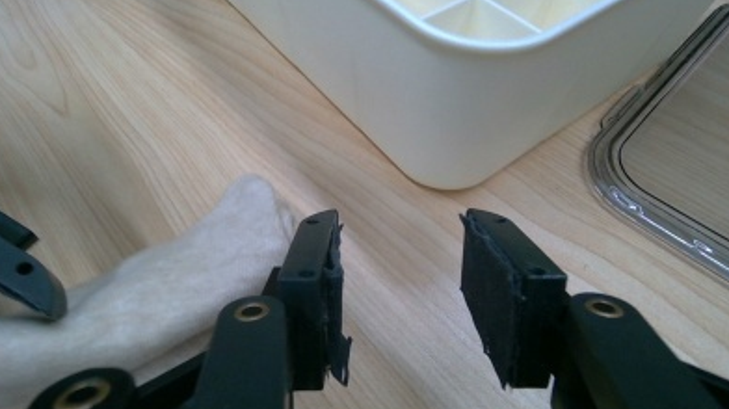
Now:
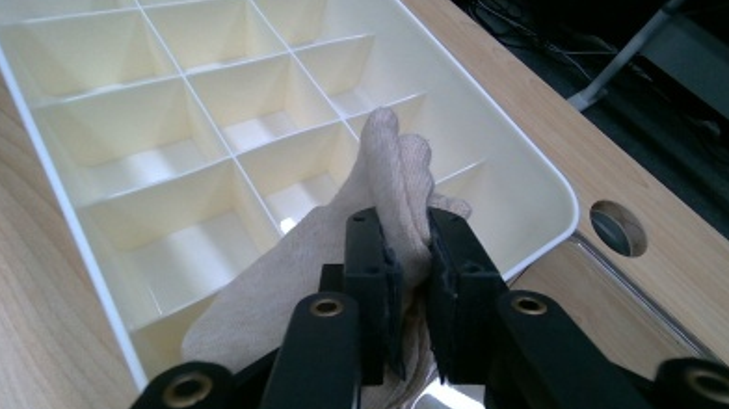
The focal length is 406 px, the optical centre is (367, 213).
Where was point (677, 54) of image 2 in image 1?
out of view
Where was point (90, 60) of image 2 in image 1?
out of view
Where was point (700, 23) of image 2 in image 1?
out of view
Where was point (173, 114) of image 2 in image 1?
out of view
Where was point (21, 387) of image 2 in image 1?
[248, 166]
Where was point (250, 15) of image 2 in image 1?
out of view
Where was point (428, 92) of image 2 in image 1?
out of view
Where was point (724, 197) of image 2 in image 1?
out of view
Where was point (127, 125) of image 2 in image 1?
out of view
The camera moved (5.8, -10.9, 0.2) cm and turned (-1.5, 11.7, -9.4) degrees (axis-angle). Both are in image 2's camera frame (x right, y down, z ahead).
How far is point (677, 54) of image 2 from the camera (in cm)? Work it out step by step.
Match in image 1: out of view, so can't triangulate
Estimated depth ≈ 130.6 cm
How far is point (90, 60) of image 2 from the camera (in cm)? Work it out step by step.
Match in image 1: out of view, so can't triangulate
Estimated depth ≈ 22.9 cm
